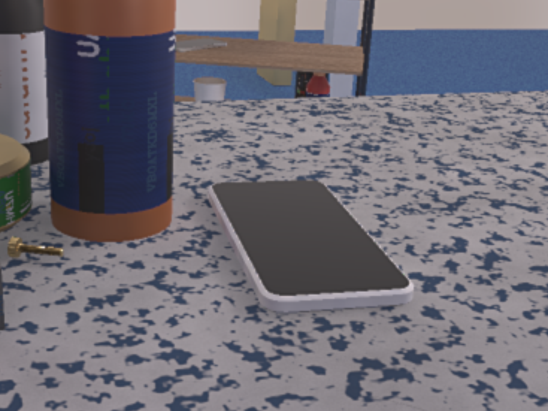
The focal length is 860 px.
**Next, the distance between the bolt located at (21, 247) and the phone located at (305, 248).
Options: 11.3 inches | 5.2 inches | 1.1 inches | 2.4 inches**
5.2 inches

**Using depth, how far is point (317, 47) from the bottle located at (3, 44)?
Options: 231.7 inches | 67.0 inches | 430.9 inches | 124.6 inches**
67.0 inches

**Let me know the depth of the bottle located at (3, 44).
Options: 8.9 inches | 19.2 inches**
19.2 inches

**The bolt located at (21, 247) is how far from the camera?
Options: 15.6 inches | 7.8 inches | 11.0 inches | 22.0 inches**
15.6 inches

